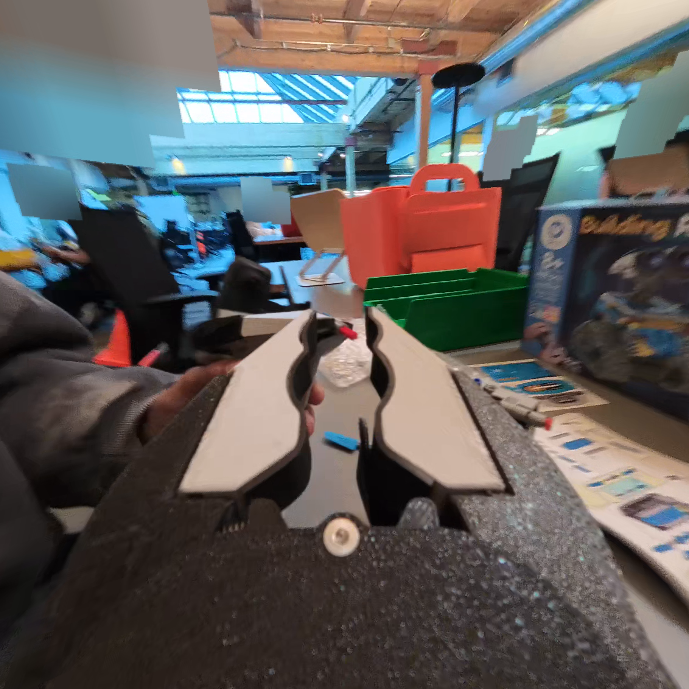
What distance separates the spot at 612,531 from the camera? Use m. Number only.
0.210
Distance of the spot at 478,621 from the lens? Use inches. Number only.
1.7
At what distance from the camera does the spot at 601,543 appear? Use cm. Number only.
5.4
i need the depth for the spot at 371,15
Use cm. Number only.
405.9
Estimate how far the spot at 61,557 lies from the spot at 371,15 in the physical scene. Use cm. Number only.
598.4
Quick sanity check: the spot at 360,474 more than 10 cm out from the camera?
yes
